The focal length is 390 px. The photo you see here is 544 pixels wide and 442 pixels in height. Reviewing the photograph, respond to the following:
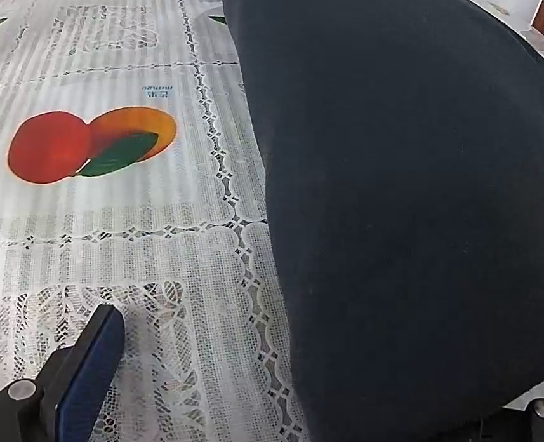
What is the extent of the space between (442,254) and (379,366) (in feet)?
0.093

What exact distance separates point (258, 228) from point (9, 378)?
11.3cm

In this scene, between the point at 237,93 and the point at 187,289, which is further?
the point at 237,93

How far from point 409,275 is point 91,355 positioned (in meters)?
0.081

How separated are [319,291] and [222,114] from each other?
14.0 cm

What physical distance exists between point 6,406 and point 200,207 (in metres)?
0.114

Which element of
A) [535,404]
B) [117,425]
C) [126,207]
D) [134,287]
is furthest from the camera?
[126,207]

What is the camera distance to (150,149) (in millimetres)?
178

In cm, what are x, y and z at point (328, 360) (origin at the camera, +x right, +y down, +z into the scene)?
(1.3, 3.1, 8.2)

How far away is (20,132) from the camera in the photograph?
17.0cm

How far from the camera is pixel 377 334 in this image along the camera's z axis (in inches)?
3.12

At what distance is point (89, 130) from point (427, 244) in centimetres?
16.7

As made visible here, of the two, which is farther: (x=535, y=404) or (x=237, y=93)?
(x=237, y=93)

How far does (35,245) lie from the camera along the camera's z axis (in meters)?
0.135

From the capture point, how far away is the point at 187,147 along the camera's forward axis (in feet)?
0.598

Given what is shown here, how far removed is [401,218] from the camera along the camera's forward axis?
0.089 metres

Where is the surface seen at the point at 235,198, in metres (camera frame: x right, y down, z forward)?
(-0.016, -0.010, 0.168)

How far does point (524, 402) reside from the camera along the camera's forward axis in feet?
0.424

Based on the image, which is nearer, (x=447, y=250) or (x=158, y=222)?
(x=447, y=250)

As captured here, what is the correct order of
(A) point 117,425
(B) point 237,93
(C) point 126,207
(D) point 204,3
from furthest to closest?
(D) point 204,3 → (B) point 237,93 → (C) point 126,207 → (A) point 117,425

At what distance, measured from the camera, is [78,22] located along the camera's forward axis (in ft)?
0.819

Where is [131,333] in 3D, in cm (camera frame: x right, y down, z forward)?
(-4.7, 3.9, 12.4)

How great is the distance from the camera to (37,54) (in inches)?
8.55
